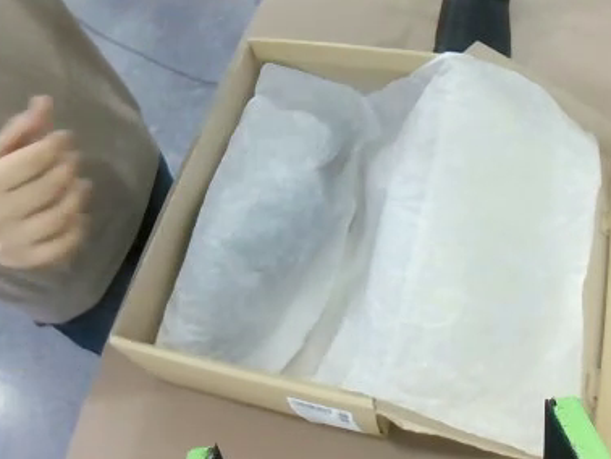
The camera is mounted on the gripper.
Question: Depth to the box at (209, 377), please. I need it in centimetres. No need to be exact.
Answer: 45 centimetres

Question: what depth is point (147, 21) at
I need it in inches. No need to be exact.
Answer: 88 inches

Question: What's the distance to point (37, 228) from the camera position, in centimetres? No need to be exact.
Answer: 37 centimetres

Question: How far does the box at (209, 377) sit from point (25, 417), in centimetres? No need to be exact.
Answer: 143 centimetres

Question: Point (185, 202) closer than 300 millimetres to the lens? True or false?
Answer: false

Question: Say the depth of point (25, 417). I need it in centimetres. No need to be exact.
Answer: 157 centimetres

